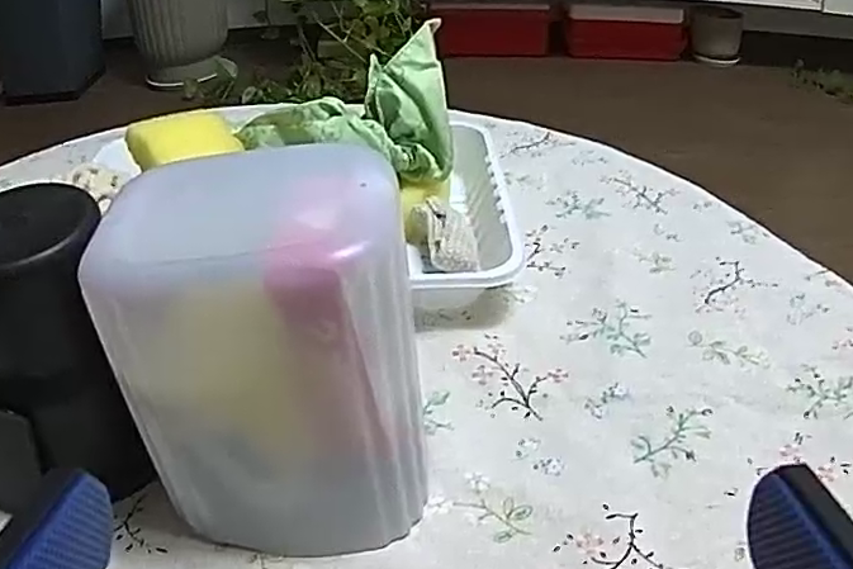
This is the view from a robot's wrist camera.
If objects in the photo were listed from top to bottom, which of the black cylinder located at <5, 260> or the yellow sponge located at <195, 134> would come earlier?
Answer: the yellow sponge
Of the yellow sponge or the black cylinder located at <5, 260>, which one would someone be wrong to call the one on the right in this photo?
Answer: the black cylinder
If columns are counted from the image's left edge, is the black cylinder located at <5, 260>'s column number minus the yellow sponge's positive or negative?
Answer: negative
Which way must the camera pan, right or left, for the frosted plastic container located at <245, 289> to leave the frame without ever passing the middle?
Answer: right
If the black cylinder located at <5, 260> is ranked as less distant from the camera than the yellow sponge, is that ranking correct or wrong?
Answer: correct
